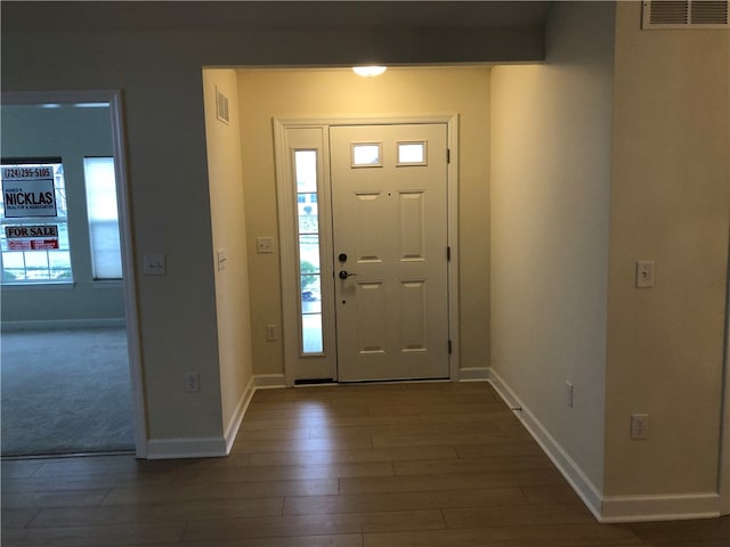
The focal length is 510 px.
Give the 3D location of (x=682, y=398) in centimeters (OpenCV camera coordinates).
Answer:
(138, 54, 219)

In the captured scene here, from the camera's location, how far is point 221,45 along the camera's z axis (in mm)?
2658

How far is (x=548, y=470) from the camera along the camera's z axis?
2.65 metres

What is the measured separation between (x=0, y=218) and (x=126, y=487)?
18.0 ft

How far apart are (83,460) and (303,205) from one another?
2196mm

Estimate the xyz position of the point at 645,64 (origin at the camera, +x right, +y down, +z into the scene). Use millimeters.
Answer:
(1126, -842, 2033)

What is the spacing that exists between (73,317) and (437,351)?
5.00 metres

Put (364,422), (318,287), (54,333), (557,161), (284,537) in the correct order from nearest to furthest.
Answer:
(284,537), (557,161), (364,422), (318,287), (54,333)

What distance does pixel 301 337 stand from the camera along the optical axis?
157 inches

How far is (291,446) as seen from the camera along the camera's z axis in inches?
118

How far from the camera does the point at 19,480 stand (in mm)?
2682

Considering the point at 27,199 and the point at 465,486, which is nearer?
the point at 465,486

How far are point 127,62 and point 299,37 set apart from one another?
0.91m

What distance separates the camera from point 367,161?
3.84 m

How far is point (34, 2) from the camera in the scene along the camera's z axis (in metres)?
2.41

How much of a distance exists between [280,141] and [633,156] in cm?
247

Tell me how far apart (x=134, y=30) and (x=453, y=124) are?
86.9 inches

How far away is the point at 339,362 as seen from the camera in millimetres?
4012

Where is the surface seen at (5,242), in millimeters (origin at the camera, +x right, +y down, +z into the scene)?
(-4631, -404, 6508)

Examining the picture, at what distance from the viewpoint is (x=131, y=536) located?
2.20m

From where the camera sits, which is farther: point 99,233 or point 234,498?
point 99,233

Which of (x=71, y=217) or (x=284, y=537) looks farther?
(x=71, y=217)

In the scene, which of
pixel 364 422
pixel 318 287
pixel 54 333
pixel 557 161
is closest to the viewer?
pixel 557 161
